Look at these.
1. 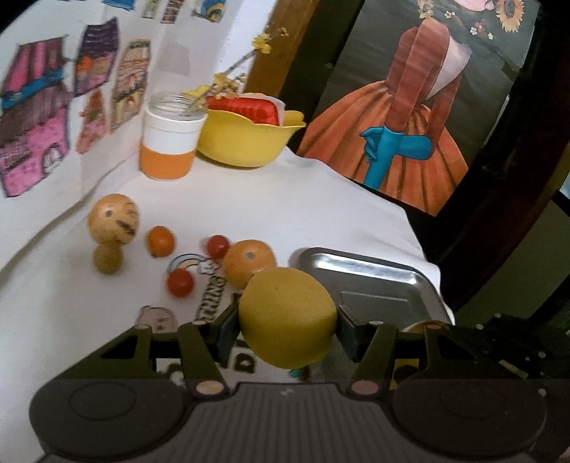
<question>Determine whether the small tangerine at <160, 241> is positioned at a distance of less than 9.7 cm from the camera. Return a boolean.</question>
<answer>False</answer>
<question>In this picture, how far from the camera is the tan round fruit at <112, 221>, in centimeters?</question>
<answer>Maybe 19.0 cm.</answer>
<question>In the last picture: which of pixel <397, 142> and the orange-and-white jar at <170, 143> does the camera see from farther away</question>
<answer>Farther: pixel <397, 142></answer>
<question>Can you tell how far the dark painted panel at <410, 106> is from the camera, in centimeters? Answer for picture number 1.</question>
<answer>About 65.8 cm.</answer>
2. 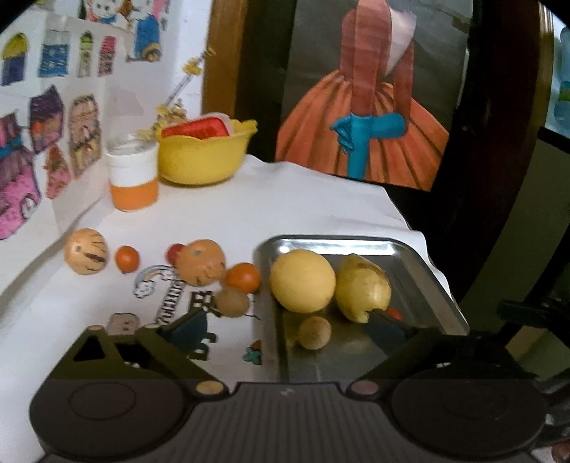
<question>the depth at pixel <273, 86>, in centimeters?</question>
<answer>66.3 cm or so.</answer>
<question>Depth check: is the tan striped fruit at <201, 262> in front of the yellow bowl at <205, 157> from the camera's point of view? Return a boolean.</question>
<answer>True</answer>
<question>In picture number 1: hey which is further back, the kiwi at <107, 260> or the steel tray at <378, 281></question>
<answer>Looks like the steel tray.</answer>
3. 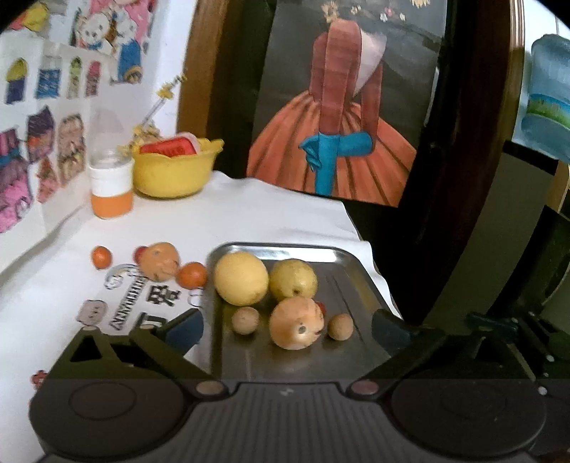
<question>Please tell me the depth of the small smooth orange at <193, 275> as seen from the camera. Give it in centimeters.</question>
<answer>Roughly 27.2 cm.</answer>
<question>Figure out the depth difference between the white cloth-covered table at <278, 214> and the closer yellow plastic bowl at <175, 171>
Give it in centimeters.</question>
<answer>8.1 cm.</answer>
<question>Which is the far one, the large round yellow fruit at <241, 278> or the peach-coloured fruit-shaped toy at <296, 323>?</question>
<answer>I think the large round yellow fruit.</answer>
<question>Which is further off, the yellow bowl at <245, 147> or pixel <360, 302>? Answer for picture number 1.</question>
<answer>The farther one is the yellow bowl at <245, 147>.</answer>
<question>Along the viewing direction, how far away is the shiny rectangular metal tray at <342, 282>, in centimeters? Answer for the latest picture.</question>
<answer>About 34.0 cm from the camera.</answer>
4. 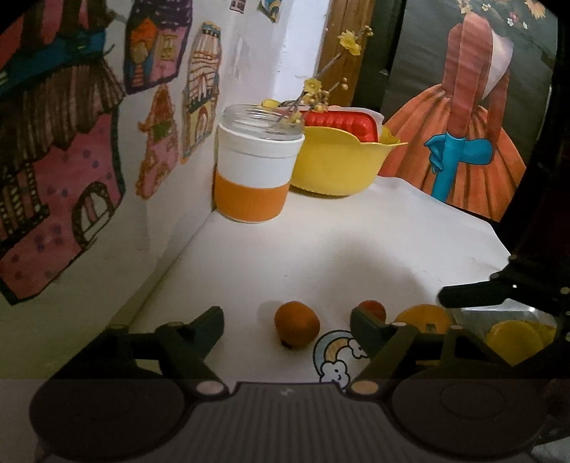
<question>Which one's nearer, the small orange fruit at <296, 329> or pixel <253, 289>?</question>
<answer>The small orange fruit at <296, 329> is the nearer one.</answer>
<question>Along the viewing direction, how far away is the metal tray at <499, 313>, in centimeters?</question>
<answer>Close to 21.6 cm.</answer>
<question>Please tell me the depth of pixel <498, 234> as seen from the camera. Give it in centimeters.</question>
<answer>I'd estimate 76.4 cm.</answer>
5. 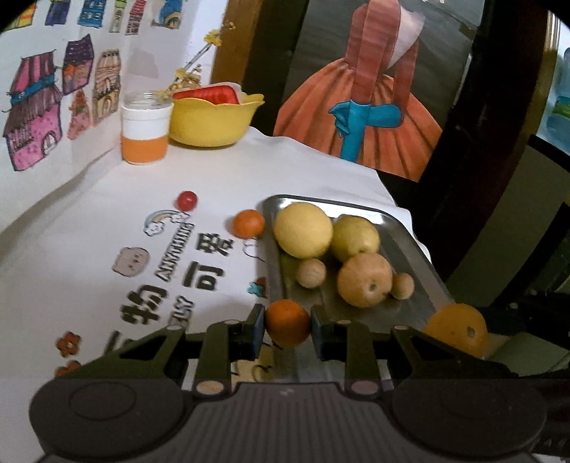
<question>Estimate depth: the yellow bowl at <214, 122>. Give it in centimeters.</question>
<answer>It's 38.7 cm away.</answer>
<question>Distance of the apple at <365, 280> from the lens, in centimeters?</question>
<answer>It's roughly 21.3 cm from the lens.</answer>
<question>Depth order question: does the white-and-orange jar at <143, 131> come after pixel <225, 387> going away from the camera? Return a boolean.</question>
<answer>True</answer>
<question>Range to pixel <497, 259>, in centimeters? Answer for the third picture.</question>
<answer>Depth: 58.1 cm.</answer>
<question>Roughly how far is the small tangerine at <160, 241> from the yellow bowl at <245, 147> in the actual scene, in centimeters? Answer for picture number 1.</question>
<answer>Close to 21.1 cm.</answer>
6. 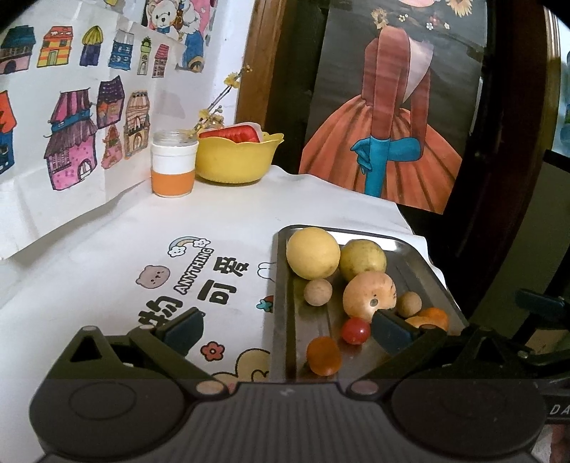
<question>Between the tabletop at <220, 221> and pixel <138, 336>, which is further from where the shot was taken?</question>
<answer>Probably the tabletop at <220, 221>.</answer>
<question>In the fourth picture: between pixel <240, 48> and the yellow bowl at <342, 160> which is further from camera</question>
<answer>The yellow bowl at <342, 160> is farther.</answer>
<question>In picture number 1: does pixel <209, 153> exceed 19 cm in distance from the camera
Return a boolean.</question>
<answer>True</answer>
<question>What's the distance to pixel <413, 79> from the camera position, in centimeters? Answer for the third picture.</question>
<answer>Around 70.4 cm.</answer>
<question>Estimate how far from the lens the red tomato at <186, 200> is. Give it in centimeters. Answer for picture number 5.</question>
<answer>Approximately 27.7 cm.</answer>
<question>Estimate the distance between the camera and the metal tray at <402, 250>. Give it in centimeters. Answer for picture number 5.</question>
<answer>Roughly 32.7 cm.</answer>
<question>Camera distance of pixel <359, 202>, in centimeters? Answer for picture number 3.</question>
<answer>Its depth is about 94.2 cm.</answer>
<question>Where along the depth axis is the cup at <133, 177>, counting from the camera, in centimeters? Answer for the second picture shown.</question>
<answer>Maybe 31.3 cm.</answer>
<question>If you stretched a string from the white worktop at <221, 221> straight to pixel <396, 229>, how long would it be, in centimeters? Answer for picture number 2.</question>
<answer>Around 25.9 cm.</answer>
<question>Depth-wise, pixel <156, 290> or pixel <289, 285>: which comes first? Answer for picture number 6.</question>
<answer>The closer one is pixel <156, 290>.</answer>
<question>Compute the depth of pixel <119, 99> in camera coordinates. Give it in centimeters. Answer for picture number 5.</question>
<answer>Pixel <119, 99> sits about 28.3 cm away.</answer>
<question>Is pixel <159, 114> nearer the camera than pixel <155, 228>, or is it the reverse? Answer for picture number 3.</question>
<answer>pixel <155, 228></answer>
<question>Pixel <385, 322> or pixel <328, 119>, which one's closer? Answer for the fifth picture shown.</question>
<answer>Pretty sure it's pixel <385, 322>.</answer>
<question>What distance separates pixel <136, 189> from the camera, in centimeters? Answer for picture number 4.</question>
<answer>About 11.0 cm from the camera.</answer>
